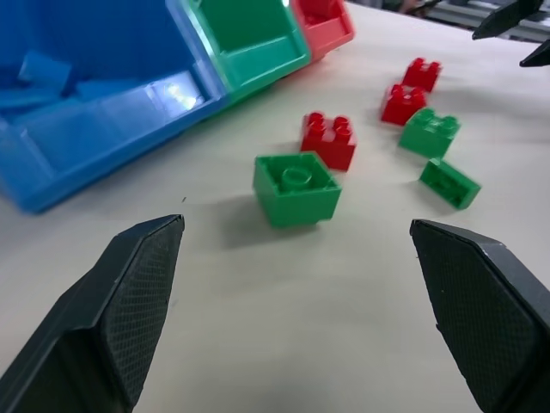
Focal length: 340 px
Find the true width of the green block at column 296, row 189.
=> about 0.042 m
